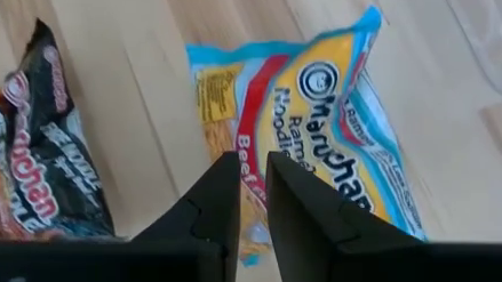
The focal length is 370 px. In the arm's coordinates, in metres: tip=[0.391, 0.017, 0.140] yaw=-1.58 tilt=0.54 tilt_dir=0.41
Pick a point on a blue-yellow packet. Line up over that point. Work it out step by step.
Blue-yellow packet: at (317, 138)
Going straight down, the gripper lands at: (281, 160)
Gap right in the picture ≈ 0.023 m
Gap up in the picture ≈ 0.012 m
Picture right, in the arm's axes = (cos(yaw), sin(yaw)) = (cos(-1.58), sin(-1.58)) = (-0.009, -1.000)
Picture up, in the arm's axes = (-sin(yaw), cos(yaw)) = (1.000, -0.009)
Move = gap right × picture right + gap up × picture up = 0.023 × (-0.009, -1.000) + 0.012 × (1.000, -0.009) = (0.012, -0.023) m
Target = tip + move = (0.391, 0.017) + (0.012, -0.023) = (0.403, -0.006) m
Distance to move = √(0.012² + (-0.023)²) = 0.026 m
Lined up already (within 0.02 m)? 0.026 ≥ 0.02, so no
